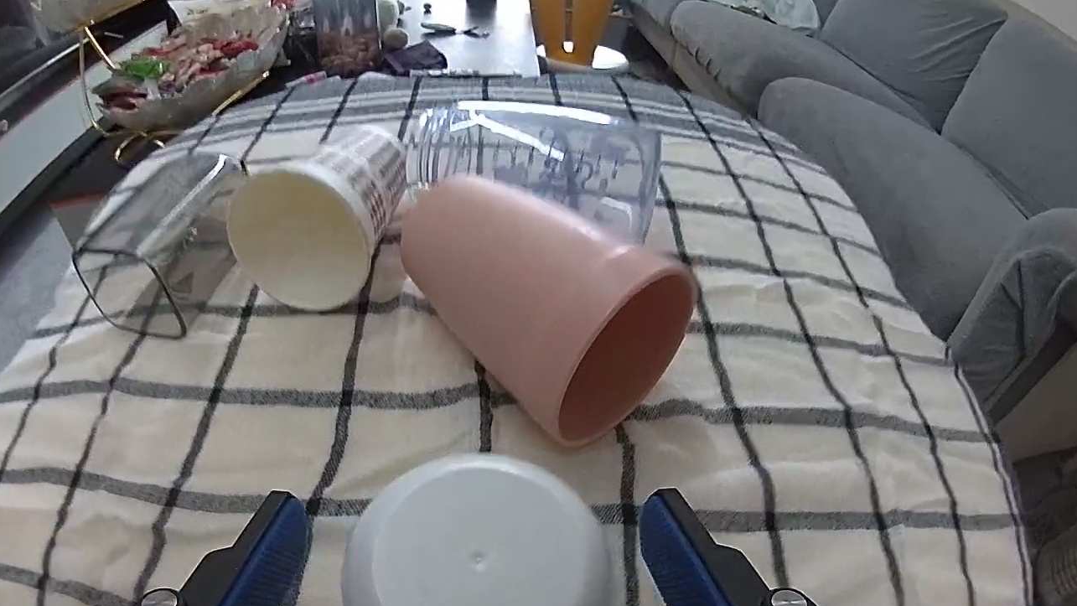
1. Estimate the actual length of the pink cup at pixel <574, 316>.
11.7 centimeters
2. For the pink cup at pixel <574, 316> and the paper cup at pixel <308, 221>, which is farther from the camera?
the paper cup
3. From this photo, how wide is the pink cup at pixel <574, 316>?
6.2 centimeters
